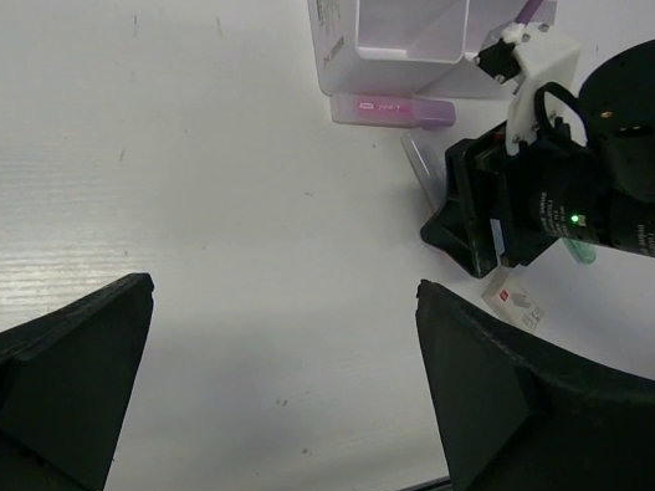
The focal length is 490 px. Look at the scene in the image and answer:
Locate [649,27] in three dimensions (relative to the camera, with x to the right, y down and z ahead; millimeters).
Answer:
(392, -265, 604)

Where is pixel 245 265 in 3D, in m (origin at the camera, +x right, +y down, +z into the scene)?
(-0.061, 0.015, 0.363)

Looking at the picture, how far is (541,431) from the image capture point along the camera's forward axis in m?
0.074

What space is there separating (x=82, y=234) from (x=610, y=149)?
31.2 centimetres

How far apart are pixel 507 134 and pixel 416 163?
127 mm

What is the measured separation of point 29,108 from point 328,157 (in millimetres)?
222

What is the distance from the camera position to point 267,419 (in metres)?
0.354

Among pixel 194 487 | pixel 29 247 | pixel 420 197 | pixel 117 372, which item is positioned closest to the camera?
pixel 117 372

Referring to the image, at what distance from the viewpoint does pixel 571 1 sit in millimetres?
554

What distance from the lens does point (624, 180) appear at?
0.793 ft

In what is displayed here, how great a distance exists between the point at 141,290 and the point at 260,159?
0.828ft

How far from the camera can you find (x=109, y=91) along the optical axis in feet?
1.113

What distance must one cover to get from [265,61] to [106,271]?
8.14 inches

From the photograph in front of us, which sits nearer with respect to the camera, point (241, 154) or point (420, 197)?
point (241, 154)

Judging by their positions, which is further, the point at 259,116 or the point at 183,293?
the point at 259,116

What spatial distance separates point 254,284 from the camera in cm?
36.3

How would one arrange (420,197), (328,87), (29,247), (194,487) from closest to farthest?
(29,247)
(194,487)
(328,87)
(420,197)

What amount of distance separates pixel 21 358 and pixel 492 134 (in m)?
0.298

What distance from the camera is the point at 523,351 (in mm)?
91

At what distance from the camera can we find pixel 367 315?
398mm

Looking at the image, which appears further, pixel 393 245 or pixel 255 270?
pixel 393 245

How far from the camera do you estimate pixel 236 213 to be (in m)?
0.365

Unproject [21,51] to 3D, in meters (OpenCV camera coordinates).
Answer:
(-0.210, -0.134, 0.319)
